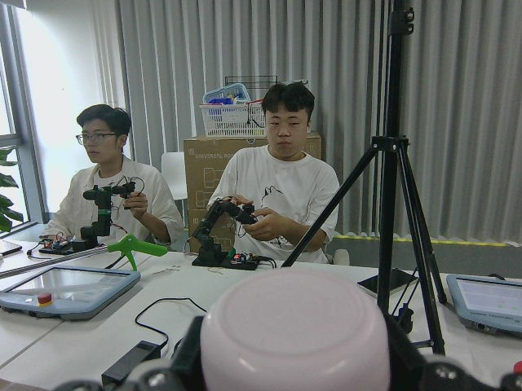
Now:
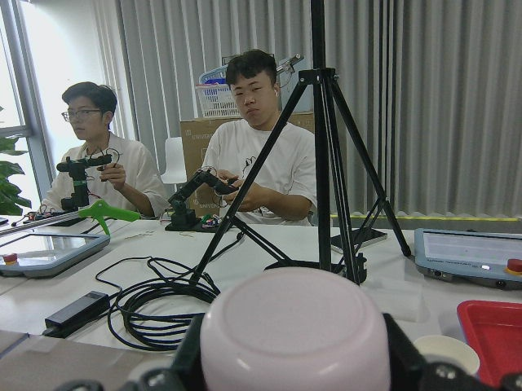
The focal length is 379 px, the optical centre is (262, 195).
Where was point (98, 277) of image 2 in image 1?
[138, 320]
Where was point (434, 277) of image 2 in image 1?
[477, 329]
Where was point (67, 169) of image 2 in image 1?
[93, 197]
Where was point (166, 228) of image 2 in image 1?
[193, 263]
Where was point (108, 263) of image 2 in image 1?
[144, 304]
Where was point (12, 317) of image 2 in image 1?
[59, 368]
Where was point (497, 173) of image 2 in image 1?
[487, 198]
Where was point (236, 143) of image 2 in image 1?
[253, 172]
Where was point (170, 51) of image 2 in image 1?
[170, 66]
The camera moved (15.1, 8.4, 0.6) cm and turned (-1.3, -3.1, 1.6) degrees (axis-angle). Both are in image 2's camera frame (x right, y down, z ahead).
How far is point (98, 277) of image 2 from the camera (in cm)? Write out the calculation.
Match in image 1: (138, 320)
Lens distortion: small
Corrected for the turn = (138, 320) rotated by (1.3, 3.1, -1.6) degrees = (164, 312)
Parallax in x = 164 − 98 = 66 px
Pixels from centre = 164 − 262 = -98 px
Depth = (focal length × move right − pixels from centre × move ahead) / parallax = (379 × 15.1 − (-98) × 0.6) / 66 = (5722.9 − (-58.8)) / 66 = 5781.7 / 66 = 87.6 cm
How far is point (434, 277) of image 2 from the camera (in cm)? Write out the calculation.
Match in image 1: (477, 329)
Lens distortion: small
Corrected for the turn = (477, 329) rotated by (1.3, 3.1, -1.6) degrees = (507, 317)
Parallax in x = 507 − 434 = 73 px
Pixels from centre = 507 − 262 = 245 px
Depth = (focal length × move right − pixels from centre × move ahead) / parallax = (379 × 15.1 − 245 × 0.6) / 73 = (5722.9 − 147) / 73 = 5575.9 / 73 = 76.4 cm
